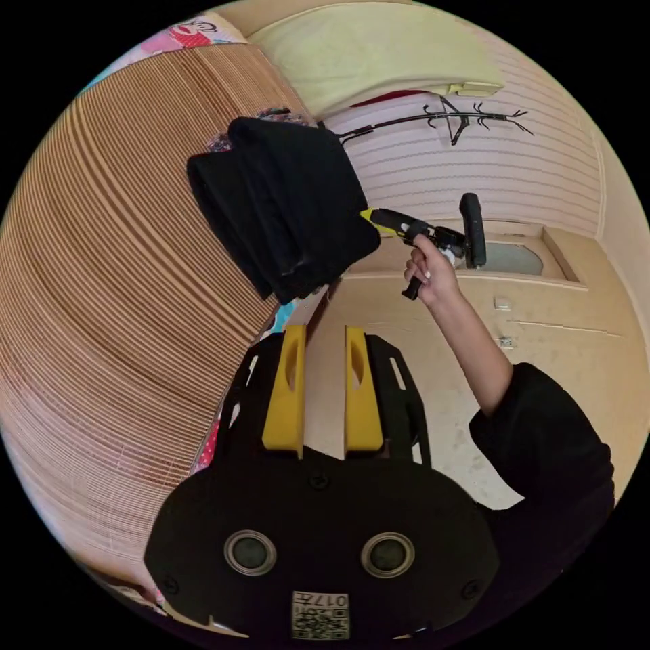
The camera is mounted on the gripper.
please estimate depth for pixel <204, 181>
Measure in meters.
0.235 meters.

